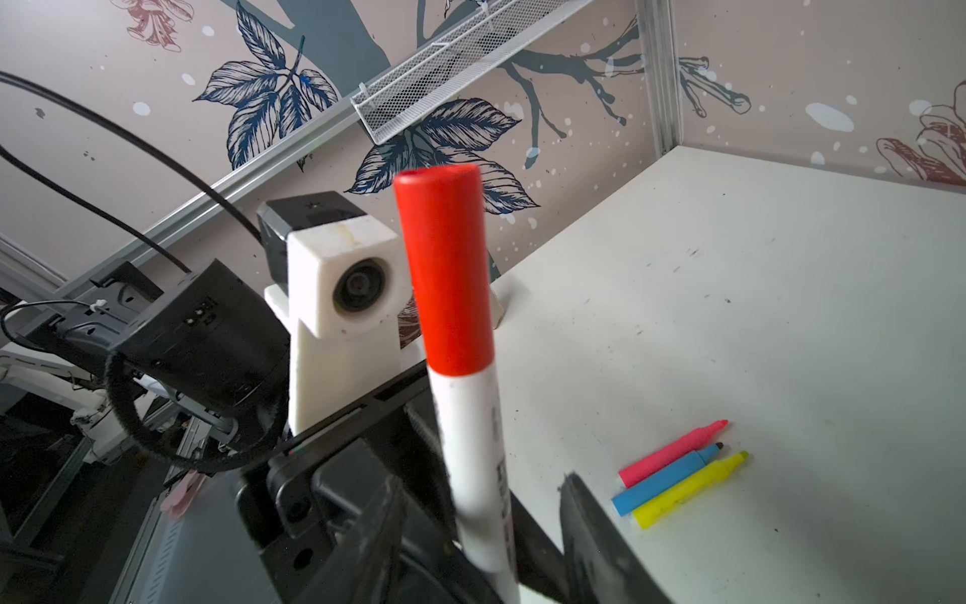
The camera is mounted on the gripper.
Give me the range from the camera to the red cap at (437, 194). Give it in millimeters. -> It's about 55 millimeters away.
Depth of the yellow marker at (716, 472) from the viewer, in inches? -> Maybe 12 inches.
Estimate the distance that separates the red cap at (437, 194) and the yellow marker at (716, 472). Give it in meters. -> Estimated: 0.38 meters.
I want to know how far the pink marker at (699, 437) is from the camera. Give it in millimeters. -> Its depth is about 336 millimeters.
